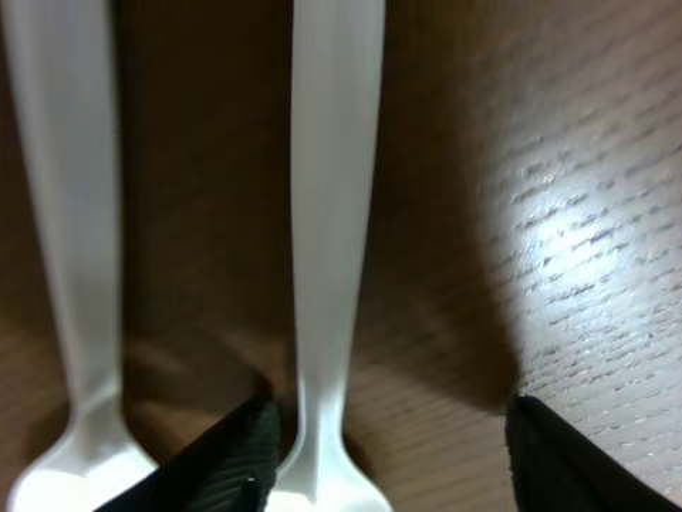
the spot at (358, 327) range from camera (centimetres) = 8.7
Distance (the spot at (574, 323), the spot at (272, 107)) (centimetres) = 6.6
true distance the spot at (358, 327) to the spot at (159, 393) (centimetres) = 4.4
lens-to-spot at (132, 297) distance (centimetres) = 8.5
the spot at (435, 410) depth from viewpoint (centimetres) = 9.8
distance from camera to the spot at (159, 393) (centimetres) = 9.7
